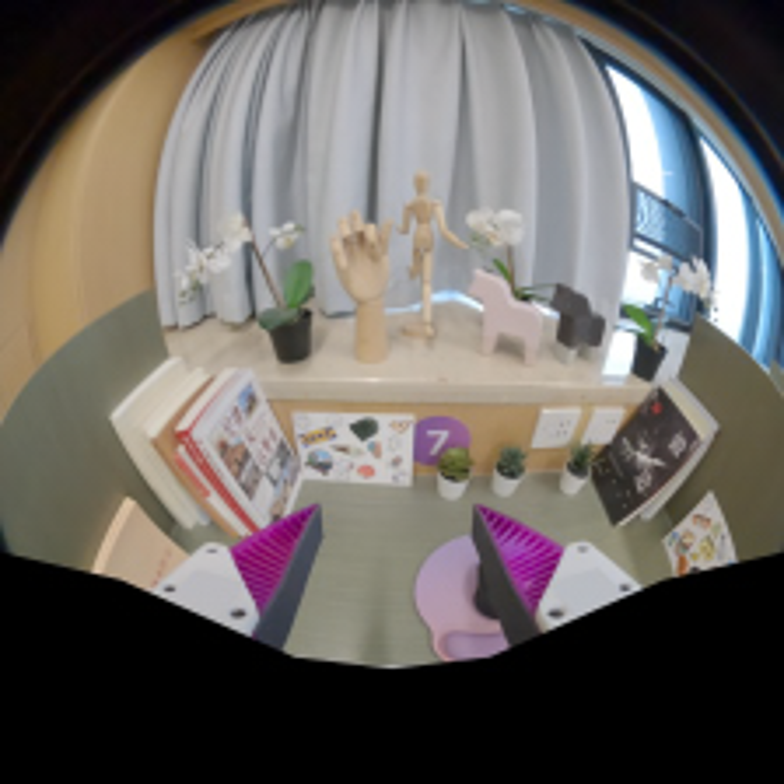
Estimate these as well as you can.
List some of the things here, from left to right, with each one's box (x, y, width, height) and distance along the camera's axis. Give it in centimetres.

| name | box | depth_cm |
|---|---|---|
| book | [108, 357, 98, 171] | 37.0 |
| book | [144, 371, 104, 168] | 33.6 |
| book | [175, 368, 126, 160] | 40.1 |
| potted white orchid | [178, 214, 134, 150] | 48.7 |
| sticker sheet | [294, 413, 122, 73] | 54.1 |
| wooden hand model | [329, 210, 63, 154] | 43.6 |
| wooden mannequin figure | [399, 172, 70, 168] | 47.7 |
| small potted succulent | [438, 448, 34, 52] | 50.4 |
| potted white orchid | [466, 206, 80, 95] | 48.0 |
| pink horse figurine | [469, 270, 73, 94] | 49.9 |
| small potted succulent | [490, 448, 35, 49] | 50.7 |
| white wall socket | [532, 406, 49, 42] | 50.4 |
| small potted succulent | [560, 441, 38, 53] | 51.2 |
| white wall socket | [581, 406, 42, 38] | 49.9 |

